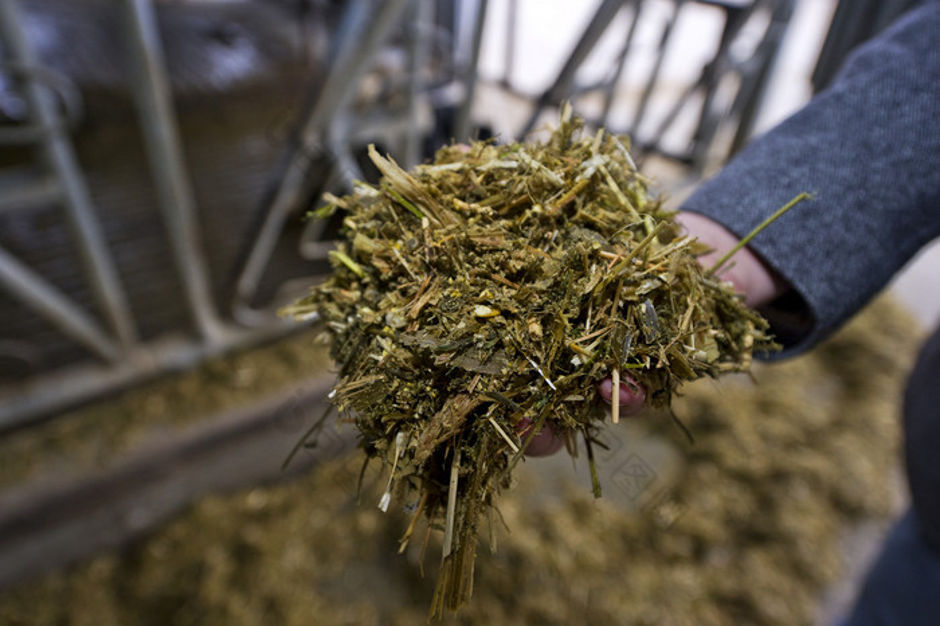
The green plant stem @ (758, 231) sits 290 mm from the camera.
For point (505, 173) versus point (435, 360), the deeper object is point (505, 173).
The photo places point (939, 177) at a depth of 305 mm.
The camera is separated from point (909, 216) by 310 mm.
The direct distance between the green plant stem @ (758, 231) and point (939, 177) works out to 88 mm.
